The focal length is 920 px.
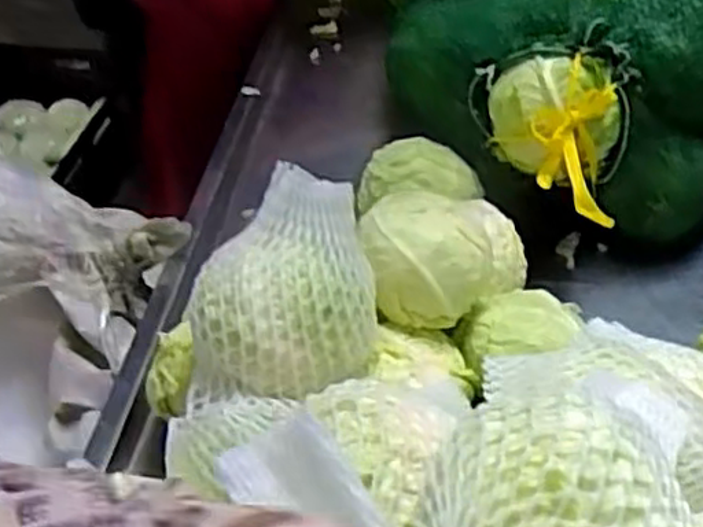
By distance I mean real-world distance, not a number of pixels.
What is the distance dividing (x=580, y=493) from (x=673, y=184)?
49.7cm

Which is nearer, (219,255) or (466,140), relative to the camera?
(219,255)

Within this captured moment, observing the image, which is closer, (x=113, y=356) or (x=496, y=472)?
(x=496, y=472)

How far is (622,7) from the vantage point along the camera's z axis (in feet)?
2.64

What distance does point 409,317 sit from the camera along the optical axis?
69.3 cm

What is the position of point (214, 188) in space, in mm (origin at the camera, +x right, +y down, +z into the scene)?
(-168, -93, 1155)

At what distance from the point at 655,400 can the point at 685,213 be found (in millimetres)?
404

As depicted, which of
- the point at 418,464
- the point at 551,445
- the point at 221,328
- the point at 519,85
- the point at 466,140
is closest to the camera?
the point at 551,445

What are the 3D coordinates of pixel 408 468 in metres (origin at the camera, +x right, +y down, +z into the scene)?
(0.031, 0.112, 0.502)

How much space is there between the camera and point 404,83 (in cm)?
86.8

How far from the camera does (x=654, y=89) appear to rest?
30.96 inches

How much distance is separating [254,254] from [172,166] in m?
0.73

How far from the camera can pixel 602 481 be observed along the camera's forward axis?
0.41 m

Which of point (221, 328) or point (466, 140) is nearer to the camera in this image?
point (221, 328)

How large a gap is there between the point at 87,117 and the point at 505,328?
1649 millimetres

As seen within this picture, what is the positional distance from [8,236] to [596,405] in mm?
570

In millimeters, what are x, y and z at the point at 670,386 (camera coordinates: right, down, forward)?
(186, 72, 524)

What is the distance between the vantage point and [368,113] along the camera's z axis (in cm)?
108.7

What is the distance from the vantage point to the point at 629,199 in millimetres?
844

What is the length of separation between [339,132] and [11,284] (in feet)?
1.40

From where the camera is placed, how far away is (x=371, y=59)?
1.12 m

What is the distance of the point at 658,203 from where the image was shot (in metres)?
0.84

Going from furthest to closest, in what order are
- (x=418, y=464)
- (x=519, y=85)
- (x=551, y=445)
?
(x=519, y=85) > (x=418, y=464) > (x=551, y=445)
